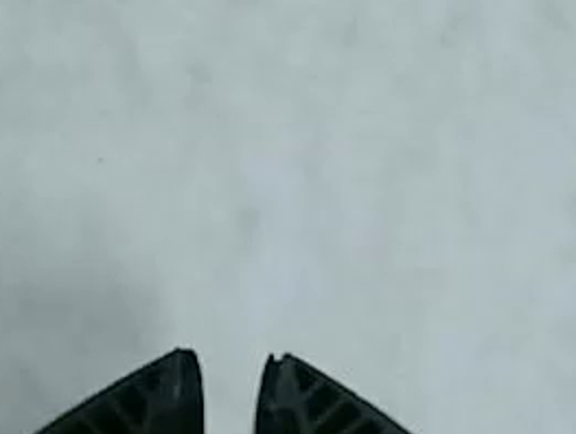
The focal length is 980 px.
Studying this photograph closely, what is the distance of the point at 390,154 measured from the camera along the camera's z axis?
0.201m

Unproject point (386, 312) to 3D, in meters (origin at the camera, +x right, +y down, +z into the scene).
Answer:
(0.020, 0.019, 0.198)

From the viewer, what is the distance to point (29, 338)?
0.169 metres

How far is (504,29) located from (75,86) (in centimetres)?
9.4

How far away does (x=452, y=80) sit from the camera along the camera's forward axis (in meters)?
0.209

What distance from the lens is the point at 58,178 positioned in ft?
0.576

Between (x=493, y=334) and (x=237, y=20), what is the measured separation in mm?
83

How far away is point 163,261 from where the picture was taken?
0.181m

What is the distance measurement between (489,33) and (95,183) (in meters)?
0.091

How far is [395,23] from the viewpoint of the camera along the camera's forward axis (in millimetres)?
205

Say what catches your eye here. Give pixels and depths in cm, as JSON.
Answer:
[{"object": "plain white table", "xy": [533, 66], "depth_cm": 21.7}]

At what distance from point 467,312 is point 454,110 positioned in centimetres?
4.2

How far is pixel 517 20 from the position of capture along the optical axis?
0.710 ft

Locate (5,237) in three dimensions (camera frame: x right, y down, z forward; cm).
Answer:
(-4.9, 0.4, 17.1)

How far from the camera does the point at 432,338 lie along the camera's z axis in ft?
0.662
